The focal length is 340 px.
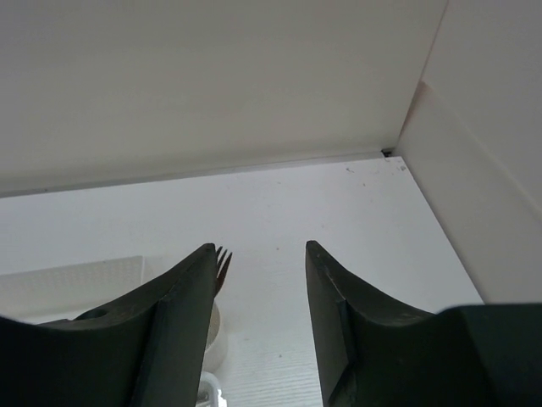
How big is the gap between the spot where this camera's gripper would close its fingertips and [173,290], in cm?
6.2

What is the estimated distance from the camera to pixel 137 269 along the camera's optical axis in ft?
1.31

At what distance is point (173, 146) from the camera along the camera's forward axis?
22.99 inches

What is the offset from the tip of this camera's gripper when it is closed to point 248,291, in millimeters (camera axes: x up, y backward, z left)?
(-98, -312, 28)

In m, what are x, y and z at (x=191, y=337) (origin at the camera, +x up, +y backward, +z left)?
(-0.041, -0.104, 0.025)

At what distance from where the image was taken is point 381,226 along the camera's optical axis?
530mm

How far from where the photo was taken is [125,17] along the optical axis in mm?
416

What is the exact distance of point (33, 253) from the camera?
0.50 m

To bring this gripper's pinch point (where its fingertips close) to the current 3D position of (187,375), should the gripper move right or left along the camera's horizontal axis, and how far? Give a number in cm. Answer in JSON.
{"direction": "left", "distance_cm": 2.0}

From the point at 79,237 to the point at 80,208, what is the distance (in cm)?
6.3

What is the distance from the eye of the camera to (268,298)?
0.45m

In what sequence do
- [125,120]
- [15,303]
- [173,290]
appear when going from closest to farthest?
[173,290], [15,303], [125,120]

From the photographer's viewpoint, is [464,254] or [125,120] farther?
[125,120]

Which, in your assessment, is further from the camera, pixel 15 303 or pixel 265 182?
pixel 265 182

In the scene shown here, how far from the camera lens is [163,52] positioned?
457 millimetres

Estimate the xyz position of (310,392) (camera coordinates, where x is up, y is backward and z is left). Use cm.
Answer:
(-21.3, -38.1, -4.3)

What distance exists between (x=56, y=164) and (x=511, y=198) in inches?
27.17

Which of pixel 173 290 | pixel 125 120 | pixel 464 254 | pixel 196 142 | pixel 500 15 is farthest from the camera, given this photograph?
pixel 196 142

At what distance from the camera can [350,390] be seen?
0.07 m

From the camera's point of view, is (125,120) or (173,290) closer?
(173,290)

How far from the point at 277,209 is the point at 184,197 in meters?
0.16

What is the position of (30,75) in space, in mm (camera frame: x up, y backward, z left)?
(178, -453, 331)

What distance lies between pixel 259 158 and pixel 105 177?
288mm

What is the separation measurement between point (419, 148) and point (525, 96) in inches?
8.76

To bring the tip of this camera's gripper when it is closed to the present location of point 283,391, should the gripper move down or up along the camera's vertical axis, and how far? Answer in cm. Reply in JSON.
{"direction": "down", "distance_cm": 19.3}

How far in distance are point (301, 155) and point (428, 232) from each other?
0.871 feet

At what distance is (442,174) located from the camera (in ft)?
1.75
